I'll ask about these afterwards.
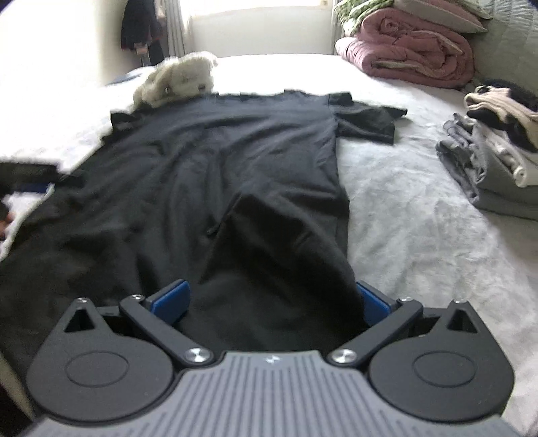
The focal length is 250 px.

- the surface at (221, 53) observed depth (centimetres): 214
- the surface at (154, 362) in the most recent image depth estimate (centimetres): 5
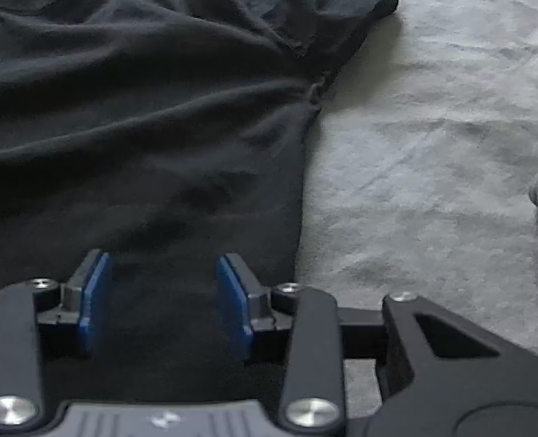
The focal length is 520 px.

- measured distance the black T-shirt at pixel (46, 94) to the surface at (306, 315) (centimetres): 24
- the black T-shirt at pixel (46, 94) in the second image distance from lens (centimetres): 27
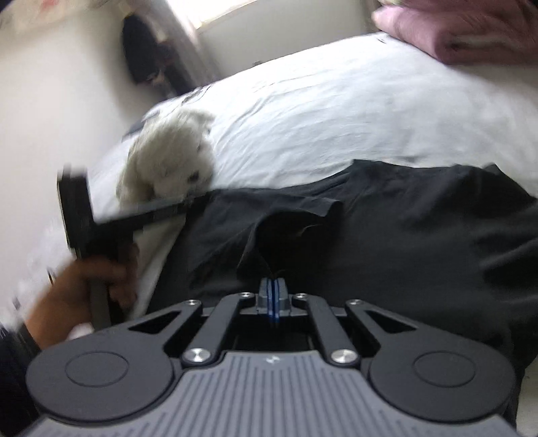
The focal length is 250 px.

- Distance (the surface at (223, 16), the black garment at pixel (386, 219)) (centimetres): 239
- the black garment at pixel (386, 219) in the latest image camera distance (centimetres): 20
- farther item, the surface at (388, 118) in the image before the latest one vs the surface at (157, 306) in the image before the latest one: surface at (388, 118) in the image before the latest one
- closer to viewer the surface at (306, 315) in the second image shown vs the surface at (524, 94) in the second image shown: surface at (306, 315) in the second image shown
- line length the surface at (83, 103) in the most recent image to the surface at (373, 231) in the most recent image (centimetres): 222
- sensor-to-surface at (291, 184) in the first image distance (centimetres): 23
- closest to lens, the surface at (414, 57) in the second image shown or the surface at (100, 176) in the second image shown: surface at (100, 176) in the second image shown
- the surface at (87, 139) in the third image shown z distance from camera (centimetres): 148
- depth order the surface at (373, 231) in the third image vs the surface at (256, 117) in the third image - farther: surface at (256, 117) in the third image
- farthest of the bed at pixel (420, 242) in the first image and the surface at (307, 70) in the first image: surface at (307, 70) in the first image
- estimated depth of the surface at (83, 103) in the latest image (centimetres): 141
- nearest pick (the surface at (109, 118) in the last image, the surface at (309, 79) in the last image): surface at (309, 79) in the last image
